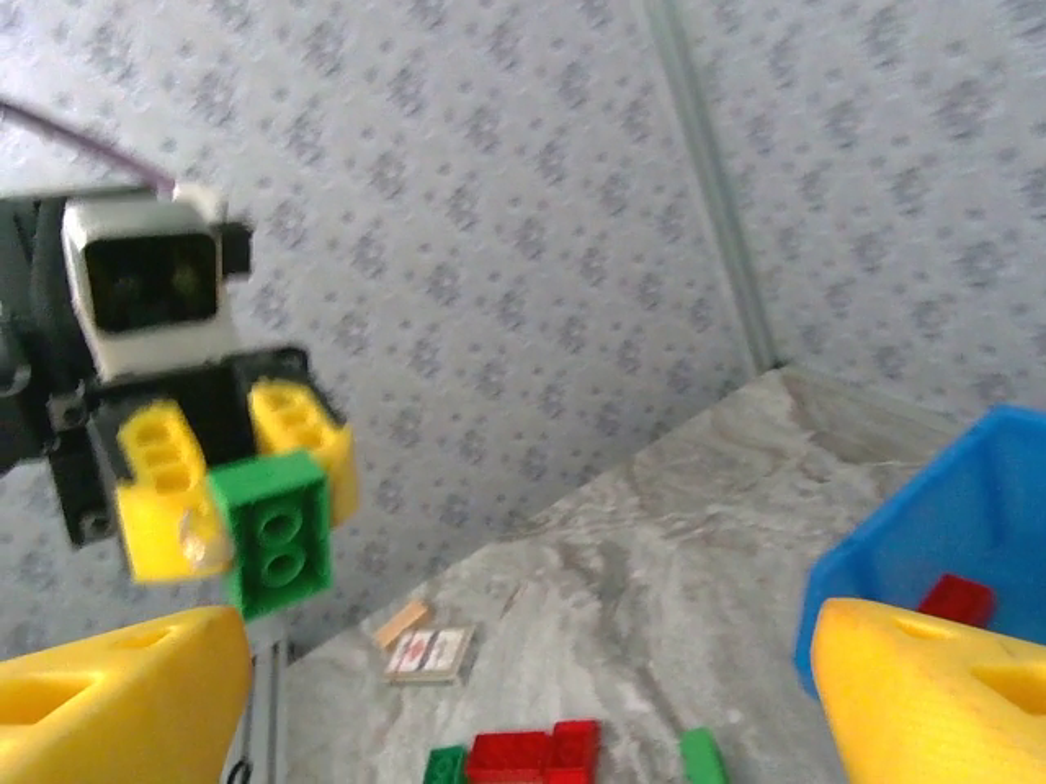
which nearer the red lego at pixel <956, 600> or the green brick at pixel <442, 758>: red lego
the green lego at pixel <270, 497> width (real) (cm): 2.8
measured depth of the green lego at pixel <270, 497> (cm): 19.5
the green lego at pixel <270, 497> length estimate (cm): 5.0
